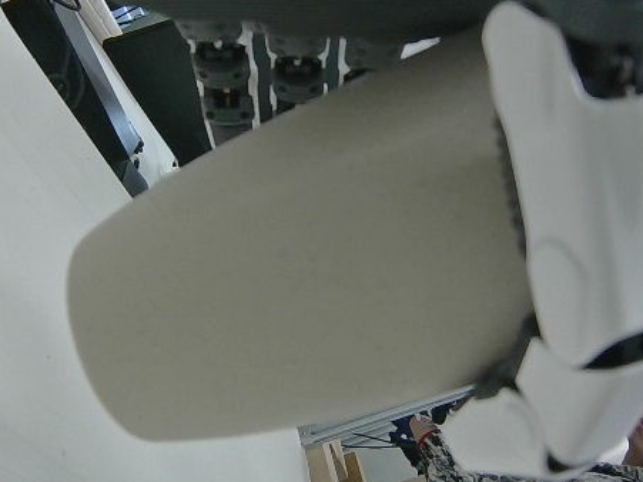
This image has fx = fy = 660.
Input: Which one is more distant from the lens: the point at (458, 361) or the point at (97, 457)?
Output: The point at (97, 457) is farther.
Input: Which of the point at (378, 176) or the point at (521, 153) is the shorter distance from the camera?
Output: The nearer one is the point at (521, 153).
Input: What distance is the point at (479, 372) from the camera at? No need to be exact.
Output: It's about 11 cm away.
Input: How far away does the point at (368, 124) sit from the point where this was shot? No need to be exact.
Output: About 10 cm.
